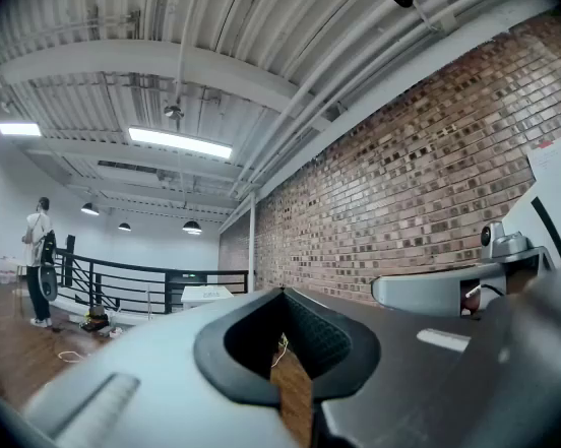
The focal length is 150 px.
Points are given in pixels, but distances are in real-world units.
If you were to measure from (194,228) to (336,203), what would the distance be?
11.820 feet

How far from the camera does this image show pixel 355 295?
1.130 metres

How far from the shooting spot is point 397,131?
89.0cm

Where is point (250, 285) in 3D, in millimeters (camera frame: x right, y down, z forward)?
(-557, 1161, 2754)

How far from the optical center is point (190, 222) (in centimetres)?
366.8

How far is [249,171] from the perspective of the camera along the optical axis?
3.014 meters

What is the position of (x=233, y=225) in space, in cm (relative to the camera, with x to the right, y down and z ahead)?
(-154.9, 4.1, 492.6)

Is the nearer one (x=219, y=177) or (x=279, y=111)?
(x=279, y=111)

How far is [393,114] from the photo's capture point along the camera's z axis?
2.960ft

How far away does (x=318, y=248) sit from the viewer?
1.576m

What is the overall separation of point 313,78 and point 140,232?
269.26 inches

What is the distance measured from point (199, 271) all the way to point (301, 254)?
1.910 meters

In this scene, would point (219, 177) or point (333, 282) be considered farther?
point (219, 177)

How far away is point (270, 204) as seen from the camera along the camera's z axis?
2.697 metres

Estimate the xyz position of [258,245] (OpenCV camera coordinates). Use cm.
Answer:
(-42.6, 41.9, 297.5)

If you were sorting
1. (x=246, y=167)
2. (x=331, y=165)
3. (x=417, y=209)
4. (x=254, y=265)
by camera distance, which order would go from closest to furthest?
(x=417, y=209) → (x=331, y=165) → (x=246, y=167) → (x=254, y=265)

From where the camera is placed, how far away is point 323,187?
160.1cm

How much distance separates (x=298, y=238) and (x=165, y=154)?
2640mm

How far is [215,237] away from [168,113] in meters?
5.610

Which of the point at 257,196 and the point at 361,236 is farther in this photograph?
the point at 257,196

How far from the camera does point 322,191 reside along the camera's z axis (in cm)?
160.3

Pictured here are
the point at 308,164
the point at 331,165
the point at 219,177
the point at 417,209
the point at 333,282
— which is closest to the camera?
the point at 417,209

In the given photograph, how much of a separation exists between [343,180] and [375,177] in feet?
1.111
